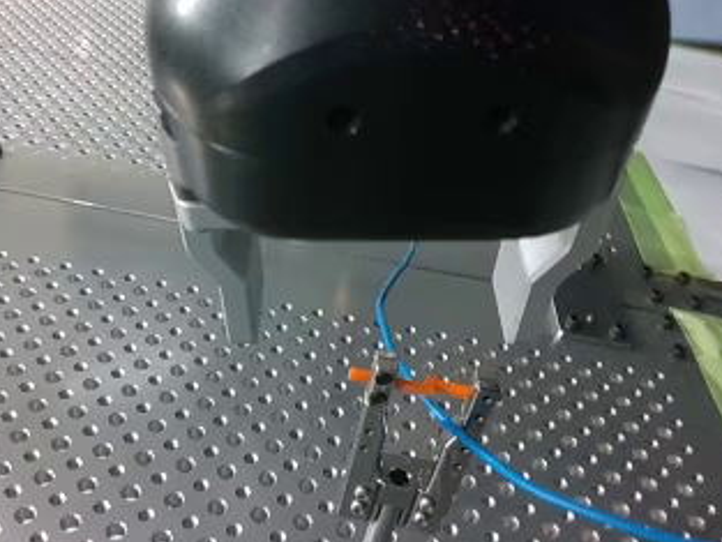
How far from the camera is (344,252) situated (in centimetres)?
49.7

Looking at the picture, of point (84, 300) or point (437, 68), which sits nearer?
point (437, 68)

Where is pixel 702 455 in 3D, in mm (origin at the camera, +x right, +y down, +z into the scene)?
(192, 104, 403)

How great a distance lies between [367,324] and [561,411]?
125mm

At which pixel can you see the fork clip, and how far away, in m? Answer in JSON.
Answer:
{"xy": [409, 462], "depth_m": 0.207}

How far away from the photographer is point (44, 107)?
22.96 inches

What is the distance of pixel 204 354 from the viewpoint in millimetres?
393

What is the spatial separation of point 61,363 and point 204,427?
0.286 feet

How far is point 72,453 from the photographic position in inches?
12.86

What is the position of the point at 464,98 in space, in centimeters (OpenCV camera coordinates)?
(1.1, -1.9, 7.7)

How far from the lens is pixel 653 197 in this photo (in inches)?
25.58

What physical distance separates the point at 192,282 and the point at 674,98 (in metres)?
0.729

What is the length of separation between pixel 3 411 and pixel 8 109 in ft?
1.078

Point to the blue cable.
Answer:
(381,310)

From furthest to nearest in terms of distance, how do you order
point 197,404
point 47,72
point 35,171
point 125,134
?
point 47,72 → point 125,134 → point 35,171 → point 197,404

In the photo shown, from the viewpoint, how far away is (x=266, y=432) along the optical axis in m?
0.357

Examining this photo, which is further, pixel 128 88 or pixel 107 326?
pixel 128 88

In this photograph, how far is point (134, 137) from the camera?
0.572m

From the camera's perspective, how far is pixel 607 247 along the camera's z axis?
0.566 m
